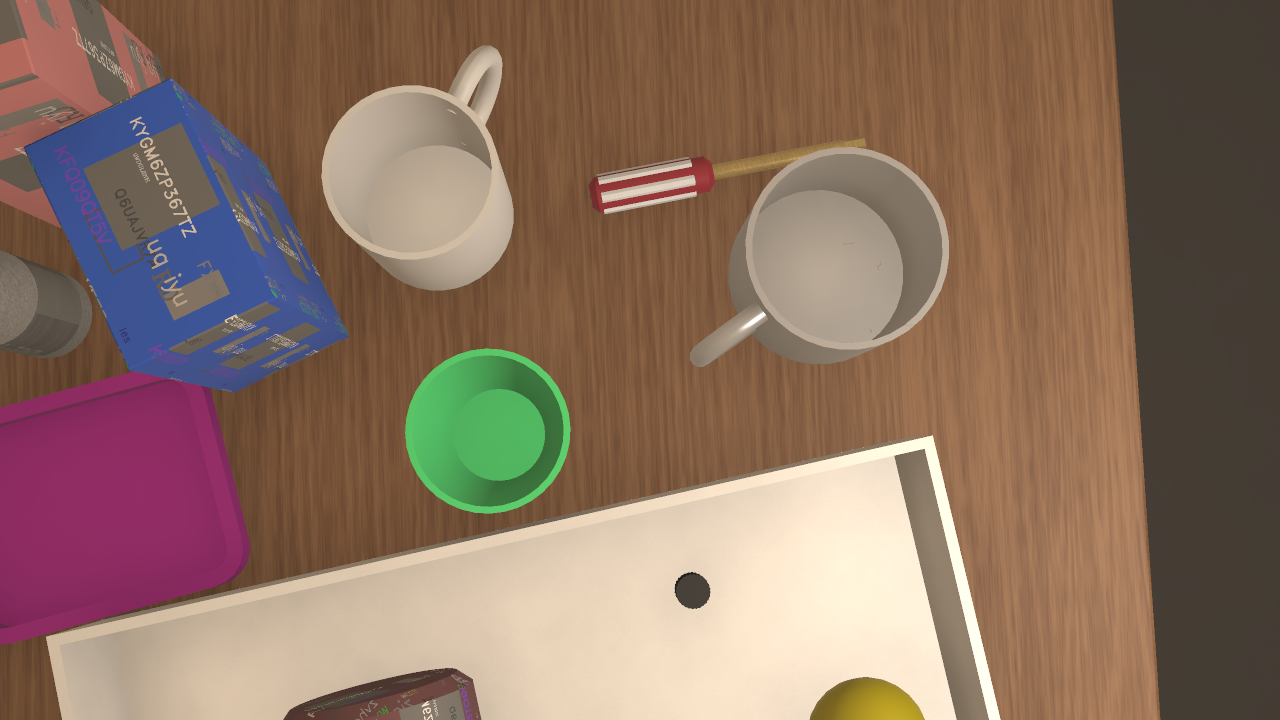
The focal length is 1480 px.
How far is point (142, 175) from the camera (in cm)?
57.3
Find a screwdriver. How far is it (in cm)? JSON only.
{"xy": [686, 177], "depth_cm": 72.6}
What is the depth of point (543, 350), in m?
0.738
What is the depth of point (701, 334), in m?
0.740
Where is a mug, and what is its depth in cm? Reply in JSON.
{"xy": [424, 178], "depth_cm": 73.8}
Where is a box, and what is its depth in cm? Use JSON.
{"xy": [185, 242], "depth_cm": 57.2}
